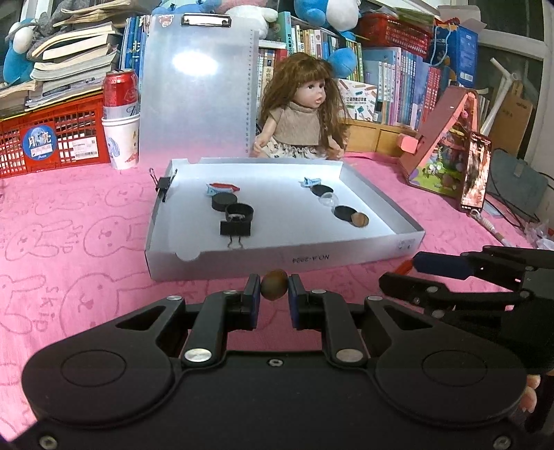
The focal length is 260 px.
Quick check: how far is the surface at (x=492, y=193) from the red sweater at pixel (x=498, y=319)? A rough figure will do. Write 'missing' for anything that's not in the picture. missing
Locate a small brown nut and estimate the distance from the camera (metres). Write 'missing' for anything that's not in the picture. (x=274, y=285), 0.14 metres
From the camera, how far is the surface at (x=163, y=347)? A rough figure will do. ~0.07 metres
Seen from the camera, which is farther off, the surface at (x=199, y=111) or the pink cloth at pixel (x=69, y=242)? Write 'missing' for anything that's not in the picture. The surface at (x=199, y=111)
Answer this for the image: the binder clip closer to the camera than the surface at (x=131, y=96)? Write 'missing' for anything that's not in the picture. Yes
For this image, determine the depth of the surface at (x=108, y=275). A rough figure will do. ~0.20 metres
